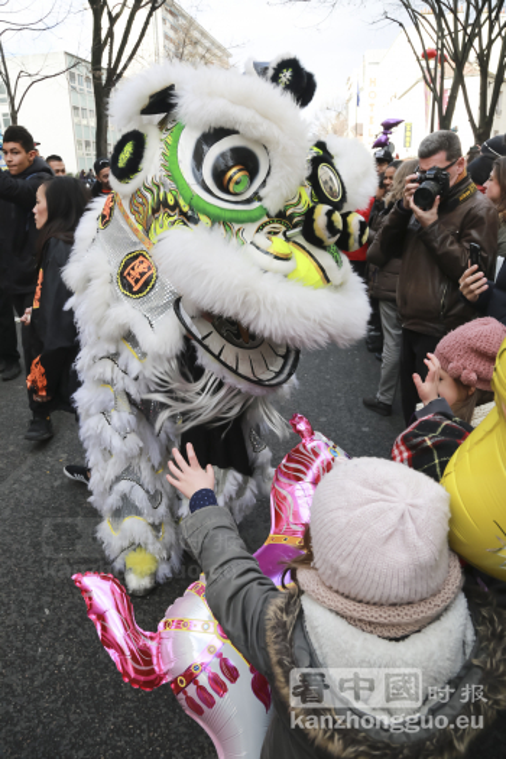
What does the man with camera measure across? In m, please. Format: JSON
Answer: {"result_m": 0.51}
